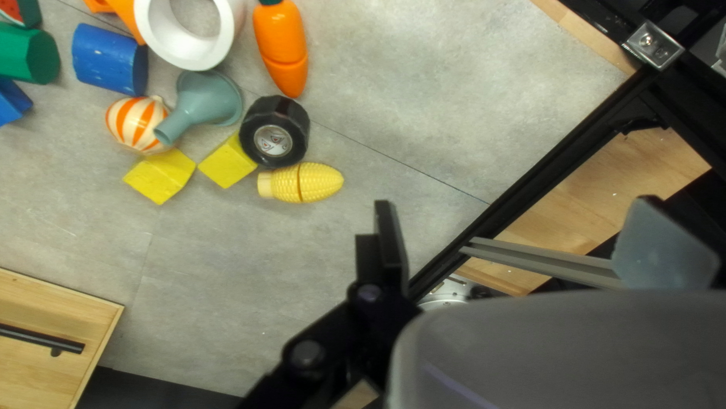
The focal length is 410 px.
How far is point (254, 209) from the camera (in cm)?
44.0
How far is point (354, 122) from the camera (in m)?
0.359
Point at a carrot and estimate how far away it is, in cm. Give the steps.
Position in the image: (283, 49)
Endpoints: (260, 53), (306, 44)
Span in pixels = √((306 - 260)² + (53 - 44)²) = 47 px
True span ≈ 3.3 cm
Distance from the camera = focal length × true span / span in pixels = 410 × 3.3 / 47 = 28.8 cm
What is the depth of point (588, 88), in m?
0.330
